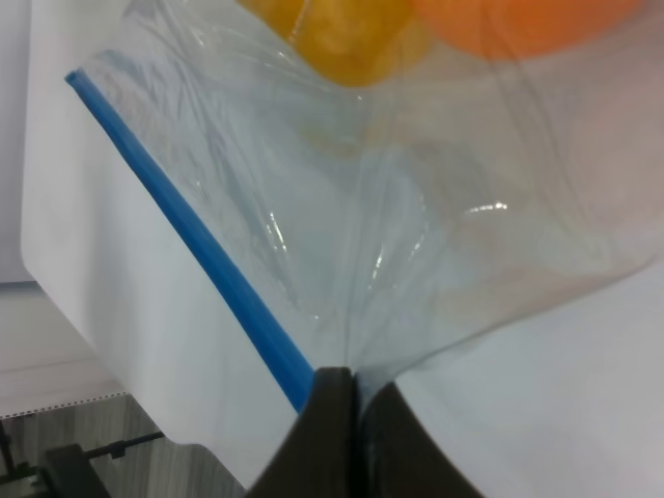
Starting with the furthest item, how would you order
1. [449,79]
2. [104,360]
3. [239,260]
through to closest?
[104,360]
[239,260]
[449,79]

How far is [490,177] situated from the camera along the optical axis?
23.9cm

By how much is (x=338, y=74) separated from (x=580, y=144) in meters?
0.13

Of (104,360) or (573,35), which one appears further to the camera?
(104,360)

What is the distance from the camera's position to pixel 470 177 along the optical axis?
24.6 centimetres

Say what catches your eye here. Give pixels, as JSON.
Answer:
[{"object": "strip", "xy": [186, 228]}]

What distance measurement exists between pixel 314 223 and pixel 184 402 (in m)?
0.17

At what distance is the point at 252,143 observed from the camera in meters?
0.35

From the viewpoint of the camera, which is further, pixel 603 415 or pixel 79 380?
pixel 79 380

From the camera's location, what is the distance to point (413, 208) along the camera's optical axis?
0.27m

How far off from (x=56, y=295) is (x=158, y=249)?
19.9cm

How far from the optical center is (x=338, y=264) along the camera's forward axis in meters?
0.30

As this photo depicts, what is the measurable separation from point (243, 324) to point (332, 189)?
0.329ft

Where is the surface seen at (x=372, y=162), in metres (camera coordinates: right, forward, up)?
(0.020, 0.285, 0.041)

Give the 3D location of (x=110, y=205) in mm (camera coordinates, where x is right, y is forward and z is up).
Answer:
(-169, 486, 36)

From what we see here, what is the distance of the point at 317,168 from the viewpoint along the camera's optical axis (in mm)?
314

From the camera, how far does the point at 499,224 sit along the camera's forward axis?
0.778 ft

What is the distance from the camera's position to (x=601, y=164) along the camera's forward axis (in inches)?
8.15
